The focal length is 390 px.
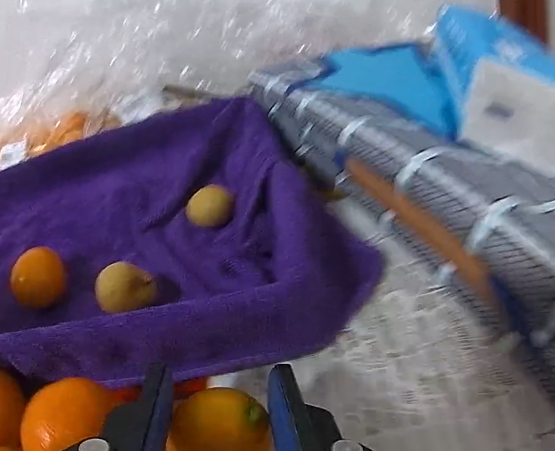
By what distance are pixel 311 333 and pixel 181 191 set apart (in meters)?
0.138

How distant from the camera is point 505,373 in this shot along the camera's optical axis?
0.420 ft

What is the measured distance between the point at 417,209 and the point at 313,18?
0.298m

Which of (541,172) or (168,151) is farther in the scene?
(168,151)

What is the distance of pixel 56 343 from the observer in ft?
0.424

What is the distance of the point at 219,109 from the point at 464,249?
0.677 ft

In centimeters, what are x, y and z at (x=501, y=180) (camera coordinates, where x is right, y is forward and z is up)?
(10.8, 16.6, 2.5)

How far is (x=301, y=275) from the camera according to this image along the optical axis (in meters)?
0.138

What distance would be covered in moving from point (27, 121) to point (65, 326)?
1.150ft

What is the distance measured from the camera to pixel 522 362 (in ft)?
0.413

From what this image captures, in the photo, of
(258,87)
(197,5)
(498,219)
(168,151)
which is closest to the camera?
(498,219)

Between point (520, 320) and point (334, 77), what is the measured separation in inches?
7.90

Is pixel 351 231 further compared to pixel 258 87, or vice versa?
pixel 258 87

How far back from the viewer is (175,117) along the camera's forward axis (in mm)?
290

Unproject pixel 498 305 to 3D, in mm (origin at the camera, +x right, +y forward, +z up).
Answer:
(87, 133, -27)

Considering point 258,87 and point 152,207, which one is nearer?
point 152,207

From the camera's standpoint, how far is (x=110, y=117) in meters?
0.336

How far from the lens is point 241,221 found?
0.623 ft

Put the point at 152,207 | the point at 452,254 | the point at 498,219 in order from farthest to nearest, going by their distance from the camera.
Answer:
the point at 152,207 > the point at 452,254 > the point at 498,219

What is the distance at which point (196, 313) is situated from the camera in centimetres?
13.1

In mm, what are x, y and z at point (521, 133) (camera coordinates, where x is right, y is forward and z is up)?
(143, 192, 57)

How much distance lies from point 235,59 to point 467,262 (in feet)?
0.997

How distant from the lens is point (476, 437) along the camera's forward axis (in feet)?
0.366
